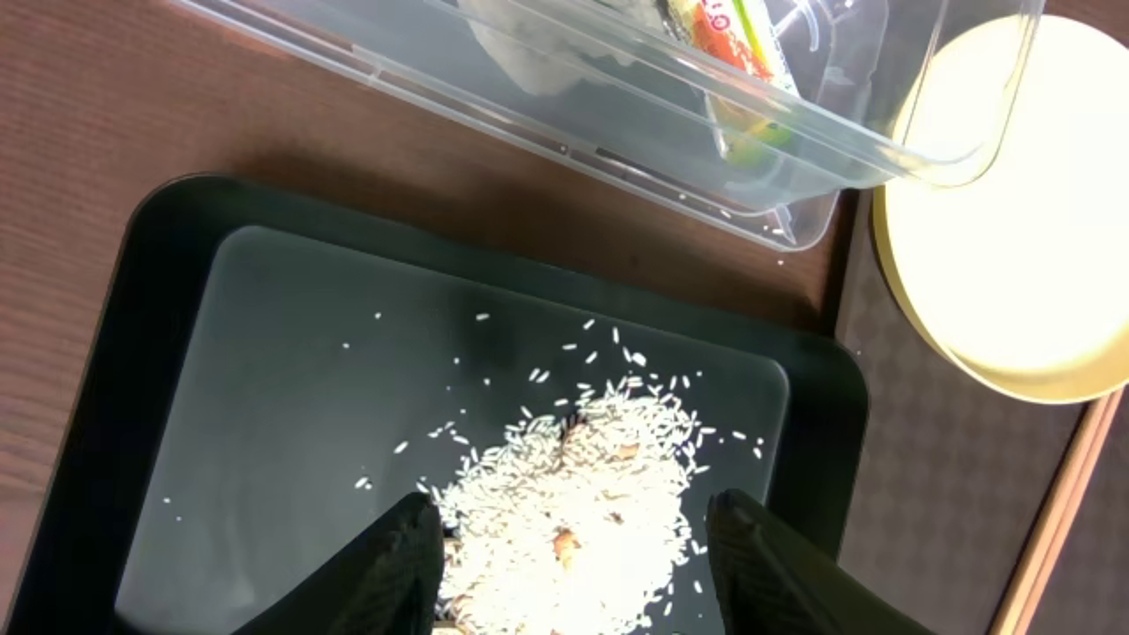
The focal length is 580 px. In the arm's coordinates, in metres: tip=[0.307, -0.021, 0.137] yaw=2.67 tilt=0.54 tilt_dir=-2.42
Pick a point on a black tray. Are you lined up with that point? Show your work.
Black tray: pixel (240, 413)
Going straight down, the gripper lands at: (489, 416)
Gap right in the image ≈ -0.094 m
Gap up in the image ≈ 0.002 m
Image right, in the arm's axes = (cos(yaw), sin(yaw)) = (cos(2.67), sin(2.67)) = (-0.891, 0.454)
Image up, in the arm's axes = (-sin(yaw), cos(yaw)) = (-0.454, -0.891)
Move = gap right · image right + gap up · image up = -0.094 · (-0.891, 0.454) + 0.002 · (-0.454, -0.891) = (0.083, -0.044) m
Target = tip + move = (0.307, -0.021) + (0.083, -0.044) = (0.390, -0.065) m
Distance to move = √(0.083² + (-0.044)²) = 0.094 m
Lined up (within 0.02 m)? 0.094 ≥ 0.02, so no
